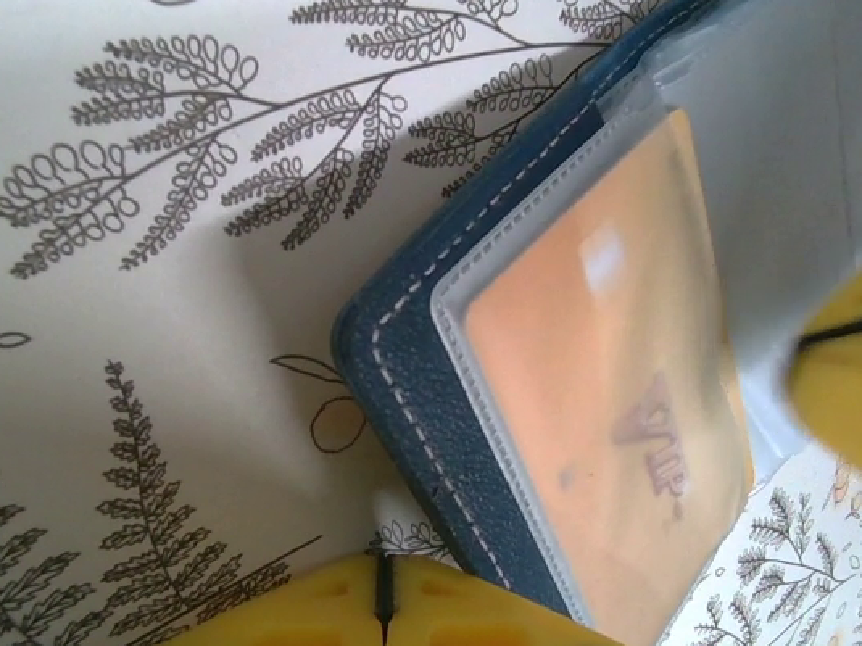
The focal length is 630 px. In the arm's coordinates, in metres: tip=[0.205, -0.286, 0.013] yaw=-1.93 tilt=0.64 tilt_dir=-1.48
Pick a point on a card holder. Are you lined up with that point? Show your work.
Card holder: pixel (754, 52)
Where the gripper would land if lowered vertically: (377, 580)
Gap right in the picture ≈ 0.073 m
Gap up in the picture ≈ 0.082 m
Picture right, in the arm's axes = (cos(yaw), sin(yaw)) = (cos(-1.93), sin(-1.93)) = (-0.352, -0.936)
Picture up, in the arm's axes = (-sin(yaw), cos(yaw)) = (0.936, -0.352)
Move = gap right × picture right + gap up × picture up = 0.073 × (-0.352, -0.936) + 0.082 × (0.936, -0.352) = (0.051, -0.097) m
New position = tip + move = (0.205, -0.286) + (0.051, -0.097) = (0.256, -0.383) m
Length of the move = √(0.051² + (-0.097)²) = 0.110 m
Lined up (within 0.02 m)? 0.110 ≥ 0.02, so no
